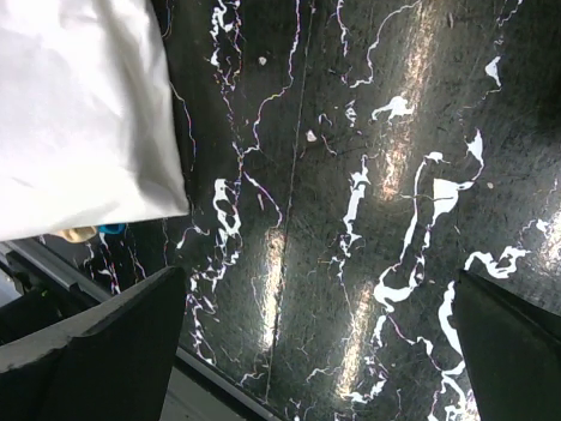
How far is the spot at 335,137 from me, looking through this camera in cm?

About 25.0 cm

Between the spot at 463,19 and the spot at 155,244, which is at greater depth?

The spot at 155,244

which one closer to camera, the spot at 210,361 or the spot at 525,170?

The spot at 525,170

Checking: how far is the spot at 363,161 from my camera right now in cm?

About 24.4 cm

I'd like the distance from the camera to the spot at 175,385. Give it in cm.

About 49.9 cm

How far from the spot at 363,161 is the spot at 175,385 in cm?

About 36.3 cm

